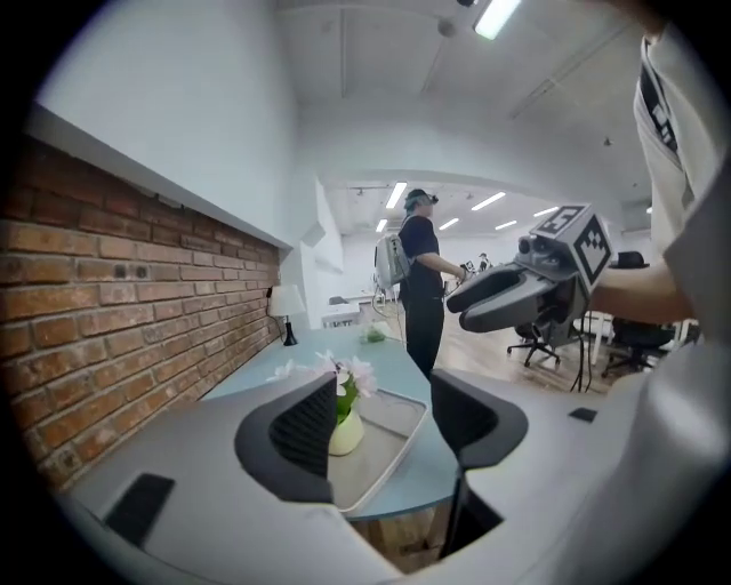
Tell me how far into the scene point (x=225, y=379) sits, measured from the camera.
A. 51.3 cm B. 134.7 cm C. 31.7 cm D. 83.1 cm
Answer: A
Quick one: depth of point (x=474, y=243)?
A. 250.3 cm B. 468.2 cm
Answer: B
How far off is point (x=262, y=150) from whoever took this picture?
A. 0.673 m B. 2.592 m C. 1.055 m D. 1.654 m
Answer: A
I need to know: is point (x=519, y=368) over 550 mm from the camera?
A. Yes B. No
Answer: A
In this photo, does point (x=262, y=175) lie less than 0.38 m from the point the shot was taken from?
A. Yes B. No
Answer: B
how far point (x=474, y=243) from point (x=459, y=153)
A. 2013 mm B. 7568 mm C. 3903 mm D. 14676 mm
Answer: C
